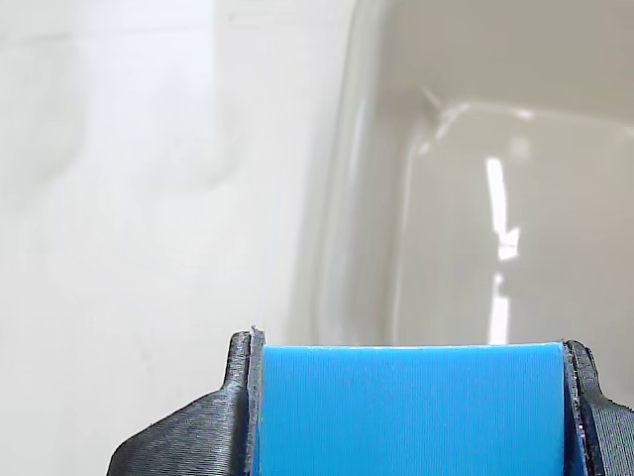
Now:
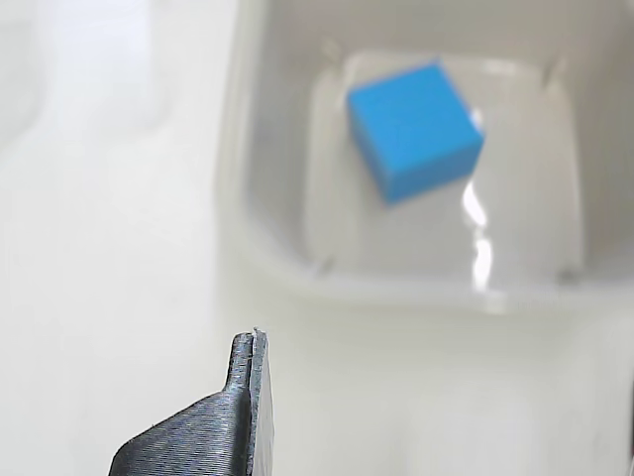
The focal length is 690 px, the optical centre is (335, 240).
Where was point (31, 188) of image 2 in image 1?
[79, 209]
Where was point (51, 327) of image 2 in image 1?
[104, 370]
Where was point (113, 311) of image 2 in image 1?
[179, 356]
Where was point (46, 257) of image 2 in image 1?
[98, 289]
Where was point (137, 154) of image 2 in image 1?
[205, 175]
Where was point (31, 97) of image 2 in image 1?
[78, 104]
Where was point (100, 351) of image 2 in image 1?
[163, 400]
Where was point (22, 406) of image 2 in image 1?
[69, 456]
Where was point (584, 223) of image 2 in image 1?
out of view
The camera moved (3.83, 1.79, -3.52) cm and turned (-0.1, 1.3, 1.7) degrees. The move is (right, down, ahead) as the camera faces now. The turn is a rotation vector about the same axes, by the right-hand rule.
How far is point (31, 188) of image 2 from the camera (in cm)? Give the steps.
Match in image 1: (79, 209)
Lens distortion: too large to triangulate
Depth ≈ 36.0 cm
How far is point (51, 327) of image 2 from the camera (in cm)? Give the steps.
Match in image 1: (104, 370)
Lens distortion: too large to triangulate
Depth ≈ 33.6 cm
